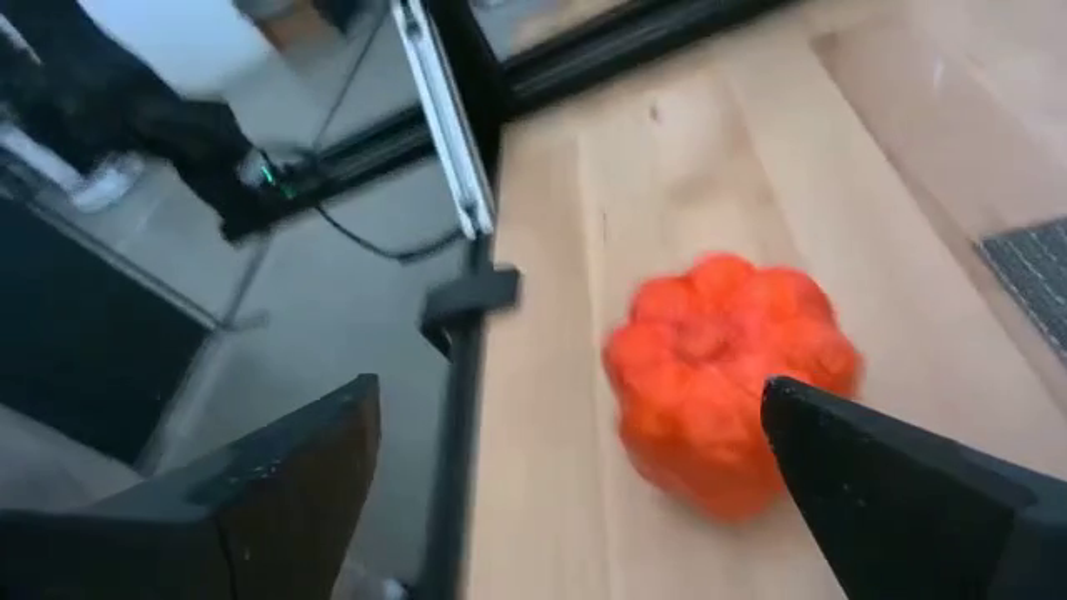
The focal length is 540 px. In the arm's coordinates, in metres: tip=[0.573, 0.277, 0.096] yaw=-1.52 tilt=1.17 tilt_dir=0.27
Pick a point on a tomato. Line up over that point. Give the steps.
Tomato: at (726, 384)
Spot straight below the gripper: (706, 549)
Offset right in the image ≈ 0.024 m
Offset up in the image ≈ 0.024 m
Image right, in the arm's axes = (cos(yaw), sin(yaw)) = (cos(-1.52), sin(-1.52)) = (0.051, -0.999)
Image up, in the arm's axes = (-sin(yaw), cos(yaw)) = (0.999, 0.051)
Move = offset right * image right + offset up * image up = 0.024 * (0.051, -0.999) + 0.024 * (0.999, 0.051) = (0.025, -0.023) m
New position = tip + move = (0.573, 0.277) + (0.025, -0.023) = (0.598, 0.254) m
Length of the move = sqrt(0.025^2 + (-0.023)^2) = 0.034 m
Already lined up (within 0.02 m)? 0.034 >= 0.02, so no
